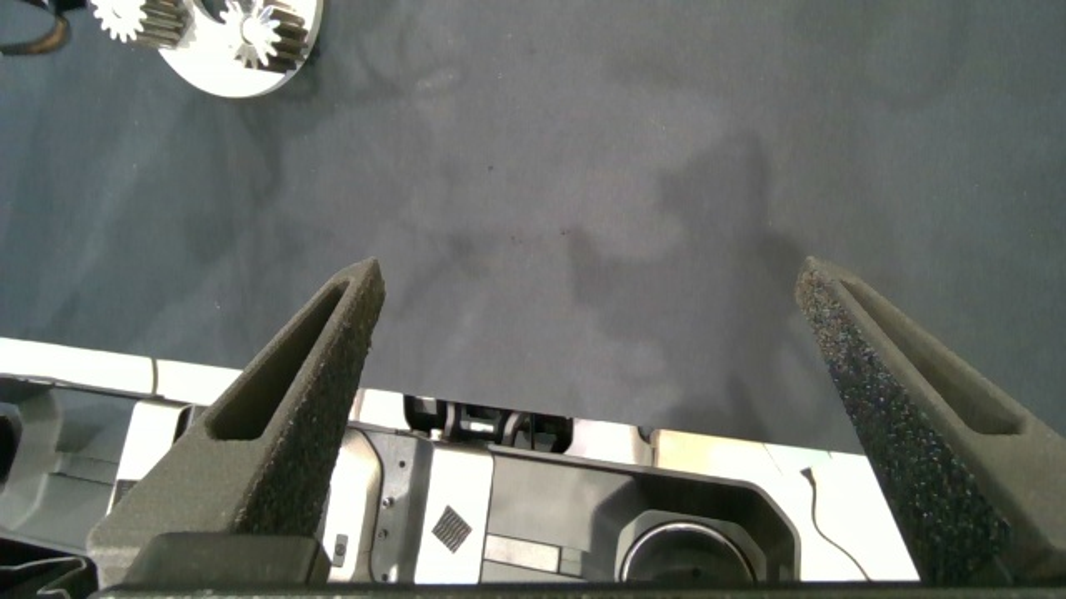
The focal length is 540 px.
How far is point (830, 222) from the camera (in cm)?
28.3
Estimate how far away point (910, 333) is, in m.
0.097
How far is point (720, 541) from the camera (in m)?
0.362
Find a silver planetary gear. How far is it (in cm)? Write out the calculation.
Pixel: (268, 34)
Endpoints: (230, 36), (307, 36)
Size in the image = 307 - 230 = 77 px
Physical size: about 4.2 cm
Distance = focal length * physical size / size in the image = 540 * 4.2 / 77 = 29.5 cm
